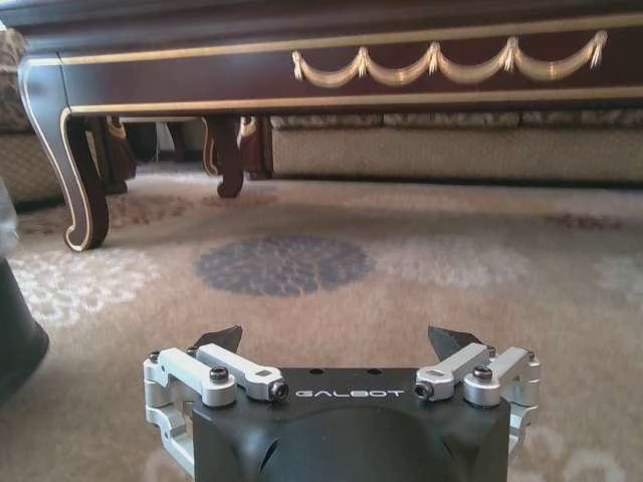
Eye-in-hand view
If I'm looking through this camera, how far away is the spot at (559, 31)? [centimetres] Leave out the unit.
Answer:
54.7
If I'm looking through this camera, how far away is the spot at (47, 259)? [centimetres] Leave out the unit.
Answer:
86.0
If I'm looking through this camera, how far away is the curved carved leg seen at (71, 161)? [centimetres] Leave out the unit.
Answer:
85.3
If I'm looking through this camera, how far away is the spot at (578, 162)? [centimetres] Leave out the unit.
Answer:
155.7
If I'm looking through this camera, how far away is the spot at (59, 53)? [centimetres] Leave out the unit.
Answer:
77.7
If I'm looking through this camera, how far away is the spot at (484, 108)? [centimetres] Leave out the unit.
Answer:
62.9
